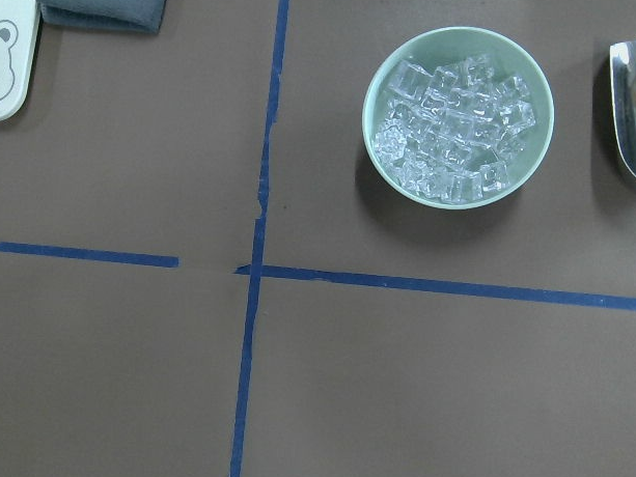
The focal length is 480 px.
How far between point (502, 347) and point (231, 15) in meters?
0.38

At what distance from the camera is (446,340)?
39.5cm

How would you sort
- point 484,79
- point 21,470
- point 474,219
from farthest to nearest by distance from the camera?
point 21,470, point 474,219, point 484,79

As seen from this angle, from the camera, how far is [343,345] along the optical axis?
407mm

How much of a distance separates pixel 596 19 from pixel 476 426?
349 mm

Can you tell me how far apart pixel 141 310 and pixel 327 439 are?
20.0cm

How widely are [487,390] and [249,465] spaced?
0.21m

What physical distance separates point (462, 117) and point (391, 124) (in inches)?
2.12

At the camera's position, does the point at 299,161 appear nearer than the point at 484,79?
No

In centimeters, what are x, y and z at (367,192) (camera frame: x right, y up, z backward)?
(4.3, 4.0, -41.3)

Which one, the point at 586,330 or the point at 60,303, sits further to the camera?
the point at 60,303

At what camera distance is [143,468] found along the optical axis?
42.6cm

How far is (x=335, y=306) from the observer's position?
0.41 m

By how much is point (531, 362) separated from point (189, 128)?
35.7 cm

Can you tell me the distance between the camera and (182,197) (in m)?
0.44

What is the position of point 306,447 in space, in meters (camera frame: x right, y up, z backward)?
(-0.010, -0.177, -0.406)

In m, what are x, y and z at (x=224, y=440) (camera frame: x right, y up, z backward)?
(-0.081, -0.176, -0.417)

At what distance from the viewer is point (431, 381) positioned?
395 mm

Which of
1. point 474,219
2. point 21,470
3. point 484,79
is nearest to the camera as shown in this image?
point 484,79

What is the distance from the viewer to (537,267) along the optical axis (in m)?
0.39

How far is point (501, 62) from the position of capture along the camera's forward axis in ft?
1.20

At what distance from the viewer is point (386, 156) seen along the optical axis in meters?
0.37

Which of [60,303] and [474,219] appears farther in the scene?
[60,303]
